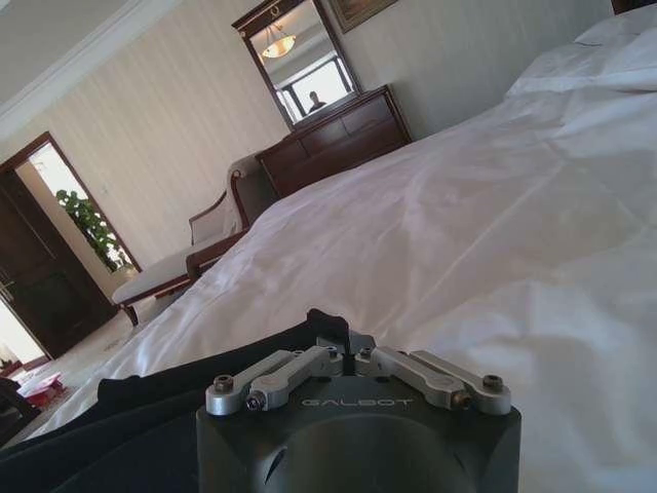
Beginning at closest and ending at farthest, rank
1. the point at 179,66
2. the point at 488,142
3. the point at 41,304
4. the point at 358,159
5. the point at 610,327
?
the point at 610,327, the point at 488,142, the point at 358,159, the point at 179,66, the point at 41,304

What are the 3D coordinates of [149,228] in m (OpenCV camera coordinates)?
(-1.876, -0.228, 4.308)

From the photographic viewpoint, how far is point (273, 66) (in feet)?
11.056

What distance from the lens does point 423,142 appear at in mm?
1430

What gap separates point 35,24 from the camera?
312.6 cm

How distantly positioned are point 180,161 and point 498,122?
11.433 feet

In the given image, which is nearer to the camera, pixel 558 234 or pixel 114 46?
pixel 558 234

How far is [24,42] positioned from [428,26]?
10.692 feet

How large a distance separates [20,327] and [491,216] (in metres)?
5.040

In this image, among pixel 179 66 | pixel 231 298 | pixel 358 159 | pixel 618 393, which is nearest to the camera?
pixel 618 393

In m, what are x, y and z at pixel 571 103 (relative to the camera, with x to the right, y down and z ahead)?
(0.498, -0.296, 0.804)

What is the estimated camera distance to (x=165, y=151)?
12.886 feet

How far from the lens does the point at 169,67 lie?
3601mm

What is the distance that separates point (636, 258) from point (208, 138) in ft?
12.704

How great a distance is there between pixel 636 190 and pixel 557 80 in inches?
31.69

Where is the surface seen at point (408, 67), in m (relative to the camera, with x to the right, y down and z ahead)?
(0.668, -1.454, 3.191)

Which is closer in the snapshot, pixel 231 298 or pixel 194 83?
pixel 231 298

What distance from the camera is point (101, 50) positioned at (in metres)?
3.638

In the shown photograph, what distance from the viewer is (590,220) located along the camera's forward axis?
16.69 inches

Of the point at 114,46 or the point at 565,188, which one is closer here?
the point at 565,188

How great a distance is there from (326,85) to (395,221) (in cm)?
295.7

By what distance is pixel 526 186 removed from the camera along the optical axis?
0.568 meters

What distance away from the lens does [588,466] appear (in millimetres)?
205
